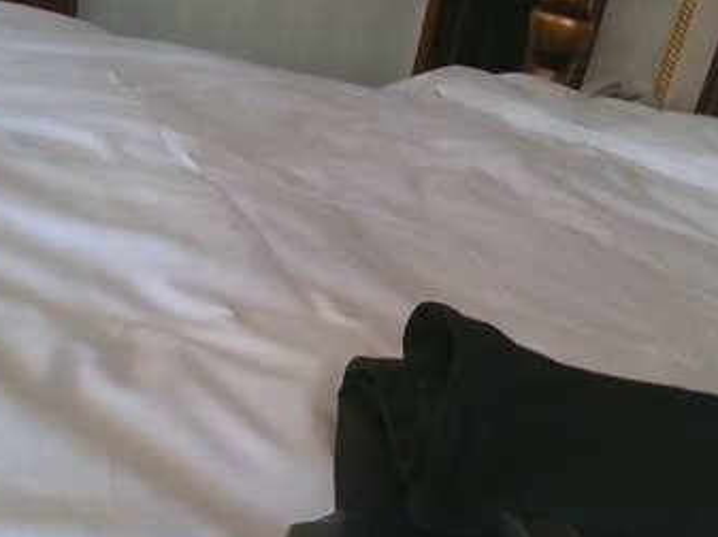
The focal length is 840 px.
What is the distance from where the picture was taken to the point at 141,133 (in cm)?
78.7

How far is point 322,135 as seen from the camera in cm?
101.3

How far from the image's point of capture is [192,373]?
0.369 meters

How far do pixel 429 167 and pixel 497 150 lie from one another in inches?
6.58

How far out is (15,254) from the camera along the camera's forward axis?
47.9 cm

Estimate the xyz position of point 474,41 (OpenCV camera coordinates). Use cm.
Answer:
(51.9, -100.7, 384.7)

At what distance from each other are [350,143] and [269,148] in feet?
0.485

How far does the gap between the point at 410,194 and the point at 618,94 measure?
6.182ft

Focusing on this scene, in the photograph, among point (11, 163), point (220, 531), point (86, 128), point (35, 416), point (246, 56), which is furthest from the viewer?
point (246, 56)

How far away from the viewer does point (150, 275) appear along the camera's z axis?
0.479 metres

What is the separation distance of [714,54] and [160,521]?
250.5 cm

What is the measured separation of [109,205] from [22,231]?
0.229 ft

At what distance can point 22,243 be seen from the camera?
0.494 meters

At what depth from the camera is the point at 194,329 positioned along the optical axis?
1.394 feet

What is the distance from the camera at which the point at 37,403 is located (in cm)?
31.9

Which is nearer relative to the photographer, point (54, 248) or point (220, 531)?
point (220, 531)

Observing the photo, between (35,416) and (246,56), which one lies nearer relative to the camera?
(35,416)

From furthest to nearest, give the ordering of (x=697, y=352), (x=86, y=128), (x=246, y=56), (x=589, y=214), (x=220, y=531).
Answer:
(x=246, y=56), (x=589, y=214), (x=86, y=128), (x=697, y=352), (x=220, y=531)

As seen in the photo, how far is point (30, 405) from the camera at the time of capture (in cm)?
31.6

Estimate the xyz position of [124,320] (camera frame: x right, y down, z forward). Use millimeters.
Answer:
(-118, 27, 425)

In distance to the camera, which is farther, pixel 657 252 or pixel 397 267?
pixel 657 252

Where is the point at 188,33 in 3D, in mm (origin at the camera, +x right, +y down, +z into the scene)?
(-691, -953, 3545)

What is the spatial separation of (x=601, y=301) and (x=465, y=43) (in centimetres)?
339.5
